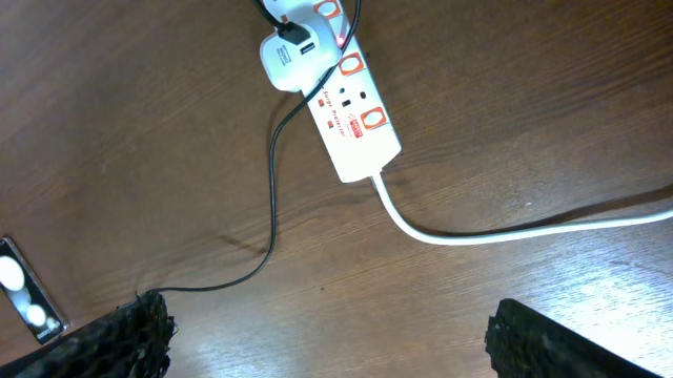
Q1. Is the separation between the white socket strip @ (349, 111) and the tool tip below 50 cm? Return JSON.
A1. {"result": true}

